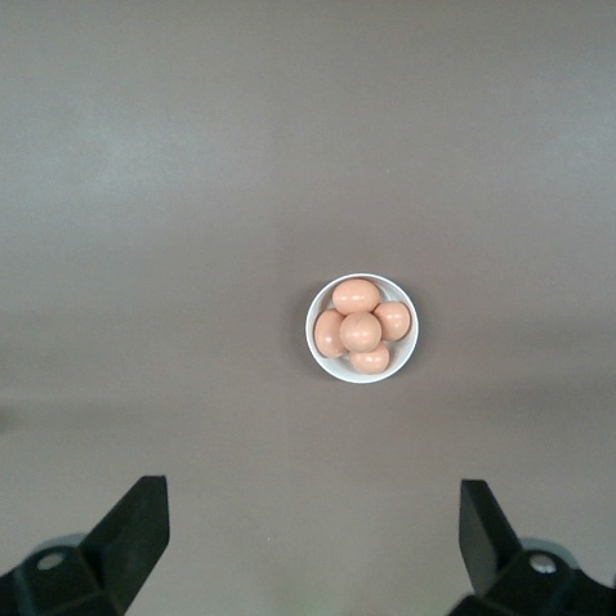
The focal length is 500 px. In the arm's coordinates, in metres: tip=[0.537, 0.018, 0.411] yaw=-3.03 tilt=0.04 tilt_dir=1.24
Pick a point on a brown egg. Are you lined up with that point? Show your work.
Brown egg: at (361, 331)
Going straight down, the gripper lands at: (343, 311)
Gap right in the image ≈ 0.018 m
Gap up in the image ≈ -0.017 m
Image right, in the arm's axes = (cos(yaw), sin(yaw)) = (cos(-3.03), sin(-3.03)) = (-0.994, -0.111)
Image up, in the arm's axes = (-sin(yaw), cos(yaw)) = (0.111, -0.994)
Move = gap right * image right + gap up * image up = 0.018 * (-0.994, -0.111) + (-0.017) * (0.111, -0.994) = (-0.020, 0.015) m
New position = tip + move = (0.537, 0.018) + (-0.020, 0.015) = (0.517, 0.033) m
Distance to move = sqrt((-0.020)^2 + 0.015^2) = 0.025 m
Lined up (within 0.02 m)? 0.025 >= 0.02, so no
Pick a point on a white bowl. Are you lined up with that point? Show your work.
White bowl: at (401, 348)
Going straight down, the gripper lands at: (343, 311)
Gap right in the image ≈ 0.062 m
Gap up in the image ≈ -0.043 m
Image right, in the arm's axes = (cos(yaw), sin(yaw)) = (cos(-3.03), sin(-3.03)) = (-0.994, -0.111)
Image up, in the arm's axes = (-sin(yaw), cos(yaw)) = (0.111, -0.994)
Move = gap right * image right + gap up * image up = 0.062 * (-0.994, -0.111) + (-0.043) * (0.111, -0.994) = (-0.066, 0.036) m
New position = tip + move = (0.537, 0.018) + (-0.066, 0.036) = (0.471, 0.054) m
Distance to move = sqrt((-0.066)^2 + 0.036^2) = 0.075 m
Lined up (within 0.02 m)? 0.075 >= 0.02, so no
